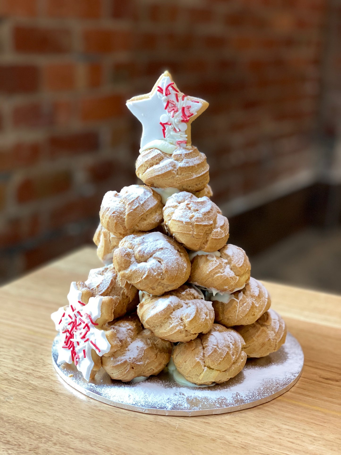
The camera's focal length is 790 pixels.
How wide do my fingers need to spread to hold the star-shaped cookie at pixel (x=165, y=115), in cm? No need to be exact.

It's about 7cm across.

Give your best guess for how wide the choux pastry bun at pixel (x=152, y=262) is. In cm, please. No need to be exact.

Approximately 6cm.

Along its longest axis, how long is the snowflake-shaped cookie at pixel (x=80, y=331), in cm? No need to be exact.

Probably 8cm.

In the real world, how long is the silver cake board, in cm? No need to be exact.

It's 19cm long.

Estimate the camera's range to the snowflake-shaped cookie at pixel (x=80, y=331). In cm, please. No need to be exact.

Roughly 66cm from the viewpoint.

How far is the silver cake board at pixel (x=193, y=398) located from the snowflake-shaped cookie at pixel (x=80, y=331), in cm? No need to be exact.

It's about 11cm.

